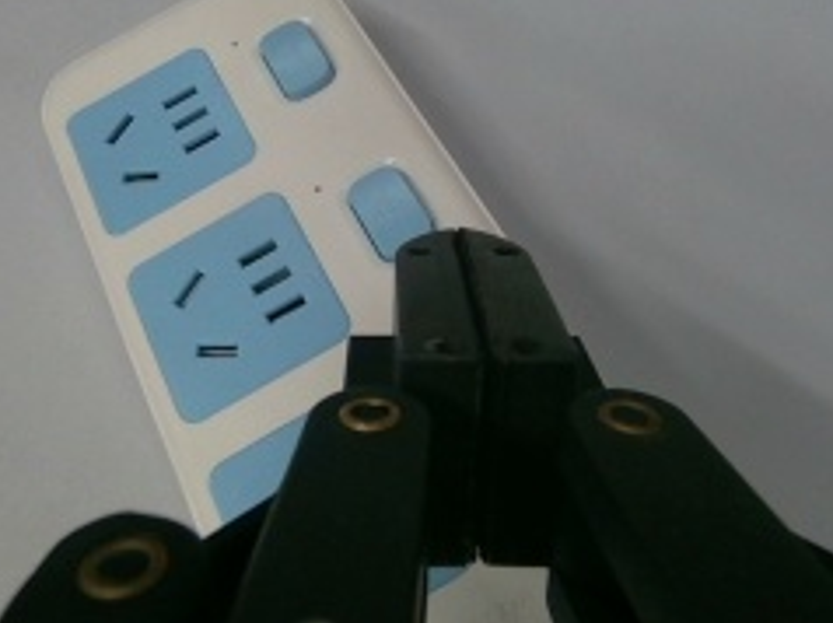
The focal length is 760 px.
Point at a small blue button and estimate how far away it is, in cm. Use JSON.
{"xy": [390, 211], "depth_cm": 13.9}
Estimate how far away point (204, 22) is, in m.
0.168
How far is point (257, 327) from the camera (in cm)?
13.6
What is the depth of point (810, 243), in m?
0.152
